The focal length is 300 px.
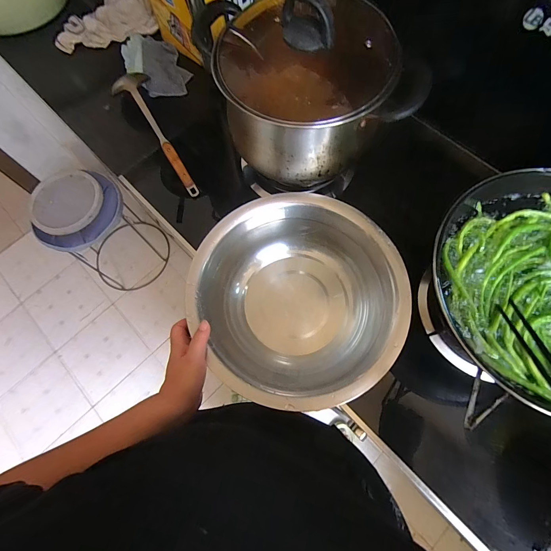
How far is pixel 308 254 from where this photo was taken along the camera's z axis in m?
0.505

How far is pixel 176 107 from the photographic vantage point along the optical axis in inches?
44.50

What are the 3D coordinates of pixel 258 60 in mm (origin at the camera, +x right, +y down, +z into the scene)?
(-28, -357, 502)

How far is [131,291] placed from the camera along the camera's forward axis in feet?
4.624

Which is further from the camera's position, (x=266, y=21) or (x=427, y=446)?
(x=427, y=446)

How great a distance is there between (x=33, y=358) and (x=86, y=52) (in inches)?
50.14

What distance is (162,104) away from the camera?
1.080 m

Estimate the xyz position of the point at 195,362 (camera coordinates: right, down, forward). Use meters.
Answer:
(-0.099, 0.108, 0.375)

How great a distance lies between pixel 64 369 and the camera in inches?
50.70

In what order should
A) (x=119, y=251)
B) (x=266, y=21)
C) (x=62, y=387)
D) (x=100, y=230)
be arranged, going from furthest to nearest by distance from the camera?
(x=119, y=251) → (x=62, y=387) → (x=100, y=230) → (x=266, y=21)

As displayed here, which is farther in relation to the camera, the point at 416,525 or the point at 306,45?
the point at 416,525

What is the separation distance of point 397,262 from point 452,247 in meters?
0.074

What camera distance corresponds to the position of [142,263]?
143.6 cm

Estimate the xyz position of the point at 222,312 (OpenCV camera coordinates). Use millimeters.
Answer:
(-82, 57, 471)

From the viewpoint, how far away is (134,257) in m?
1.450

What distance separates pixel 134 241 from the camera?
1.457 meters

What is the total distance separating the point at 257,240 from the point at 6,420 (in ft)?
4.794

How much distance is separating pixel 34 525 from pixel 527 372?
0.521 m

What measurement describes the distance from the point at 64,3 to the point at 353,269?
1134 mm

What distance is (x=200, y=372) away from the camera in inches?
14.94

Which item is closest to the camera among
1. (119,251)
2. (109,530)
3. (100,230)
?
(109,530)

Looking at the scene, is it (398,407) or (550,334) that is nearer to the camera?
(550,334)

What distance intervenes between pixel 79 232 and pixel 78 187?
183mm
